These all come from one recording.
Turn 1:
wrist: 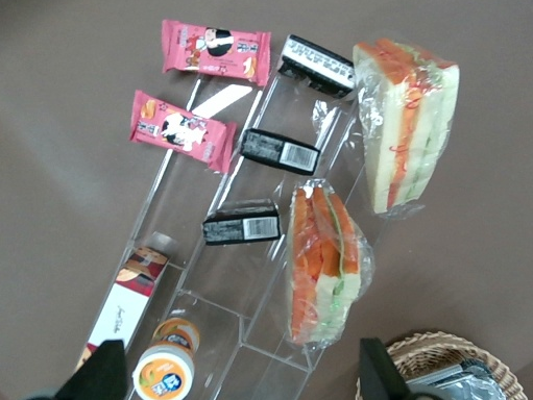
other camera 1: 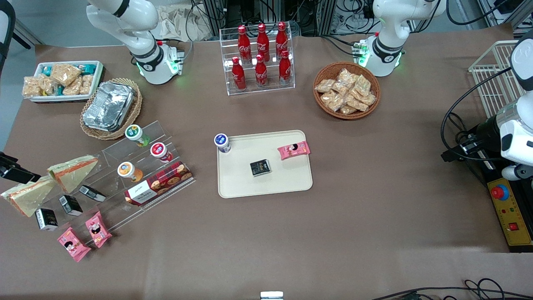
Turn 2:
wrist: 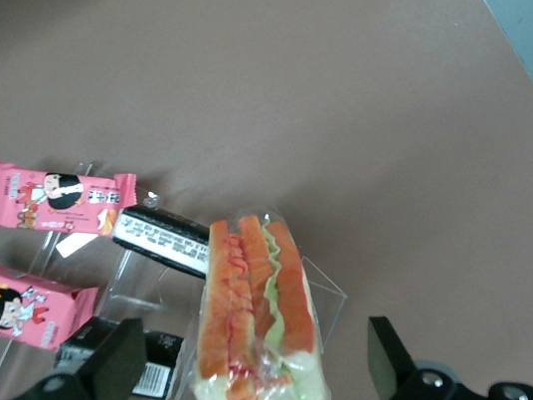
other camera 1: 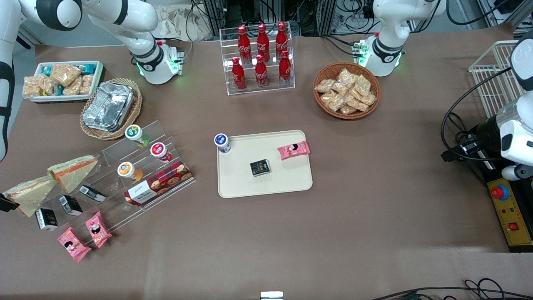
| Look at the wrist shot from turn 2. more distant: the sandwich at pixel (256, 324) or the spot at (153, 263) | The spot at (153, 263). |
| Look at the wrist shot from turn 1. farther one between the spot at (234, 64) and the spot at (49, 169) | The spot at (49, 169). |
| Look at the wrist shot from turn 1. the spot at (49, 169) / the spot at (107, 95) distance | 0.12 m. |
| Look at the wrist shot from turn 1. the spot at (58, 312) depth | 0.54 m. |
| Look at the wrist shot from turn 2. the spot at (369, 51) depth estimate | 0.40 m. |
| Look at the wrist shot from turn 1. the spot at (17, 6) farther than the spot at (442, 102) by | 0.22 m. |
